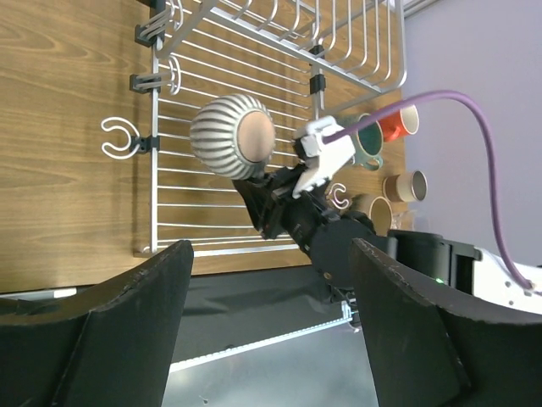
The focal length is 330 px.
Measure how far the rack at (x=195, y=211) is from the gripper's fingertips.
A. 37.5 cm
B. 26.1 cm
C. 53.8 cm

A

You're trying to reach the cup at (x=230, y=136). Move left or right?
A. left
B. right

A

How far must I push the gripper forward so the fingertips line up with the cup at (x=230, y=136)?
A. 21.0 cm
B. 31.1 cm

A

